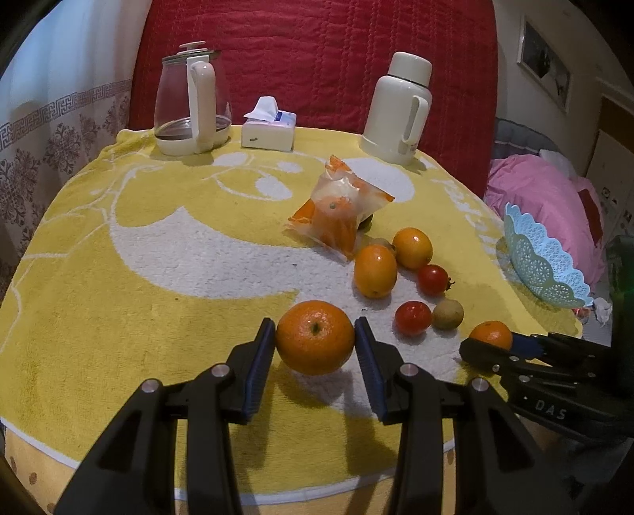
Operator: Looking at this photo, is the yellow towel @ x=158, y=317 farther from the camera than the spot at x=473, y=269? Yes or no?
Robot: No.
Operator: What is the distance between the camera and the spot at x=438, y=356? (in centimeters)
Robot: The spot at x=438, y=356 sits about 16.0 cm away.
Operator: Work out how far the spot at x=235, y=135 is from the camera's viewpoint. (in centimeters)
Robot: I'd estimate 42.8 cm.
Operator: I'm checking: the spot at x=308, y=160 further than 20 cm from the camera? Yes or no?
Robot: Yes.
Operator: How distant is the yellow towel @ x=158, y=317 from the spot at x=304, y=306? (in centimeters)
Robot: Around 11.3 cm, point to point.
